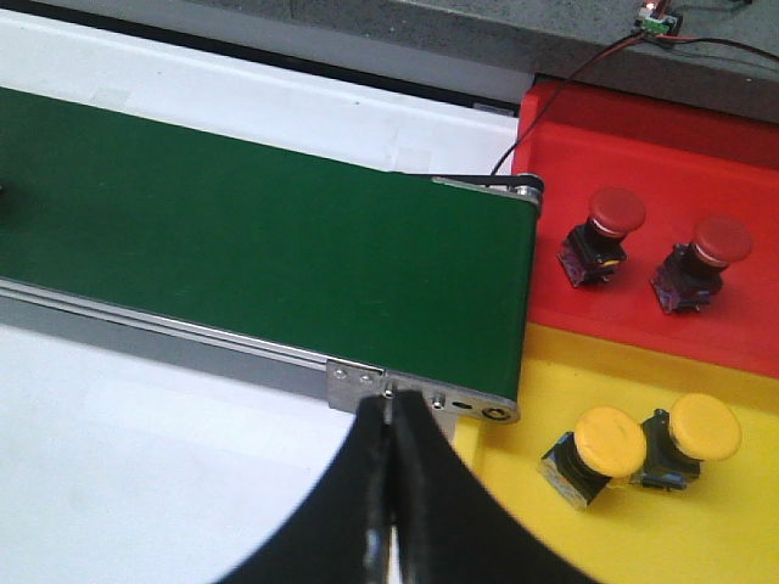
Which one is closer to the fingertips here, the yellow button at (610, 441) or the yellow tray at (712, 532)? I'd say the yellow button.
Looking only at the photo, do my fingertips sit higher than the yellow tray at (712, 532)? Yes.
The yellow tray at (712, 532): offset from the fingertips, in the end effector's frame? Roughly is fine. The gripper should go 0.20 m right, 0.20 m down and 0.20 m forward.
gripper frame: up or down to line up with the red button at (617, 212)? In the end effector's frame, pointing straight at the red button at (617, 212) requires the gripper to move down.
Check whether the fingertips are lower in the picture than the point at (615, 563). No.
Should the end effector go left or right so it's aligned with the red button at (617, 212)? Should be right.
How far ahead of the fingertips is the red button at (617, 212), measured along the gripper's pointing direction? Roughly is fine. Estimated 0.30 m.
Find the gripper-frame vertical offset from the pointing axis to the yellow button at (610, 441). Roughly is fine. Shift 0.12 m down.
